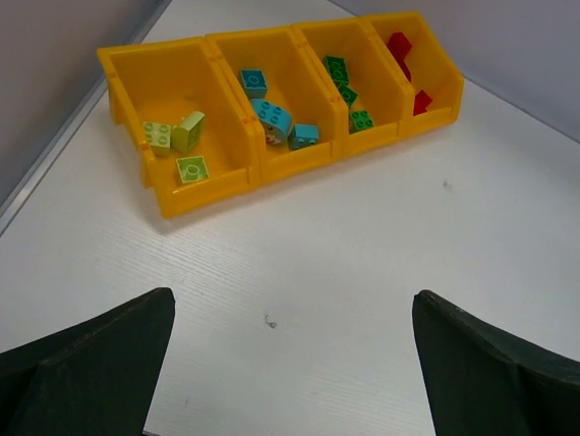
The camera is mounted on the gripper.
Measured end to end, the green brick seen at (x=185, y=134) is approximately 5.1 cm.
